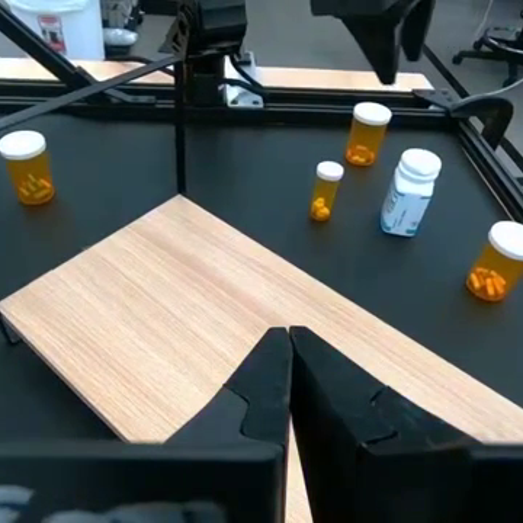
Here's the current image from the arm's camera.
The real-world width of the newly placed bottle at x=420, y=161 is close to 4.0cm.
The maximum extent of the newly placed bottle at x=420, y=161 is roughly 9.1cm.
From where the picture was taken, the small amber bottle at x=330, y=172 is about 48.2cm away.
